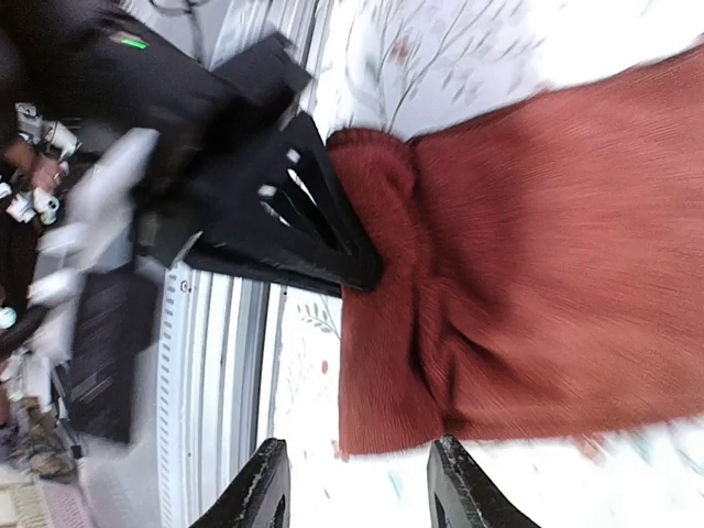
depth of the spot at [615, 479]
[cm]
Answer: 11.3 cm
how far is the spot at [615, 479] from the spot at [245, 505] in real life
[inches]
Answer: 5.8 in
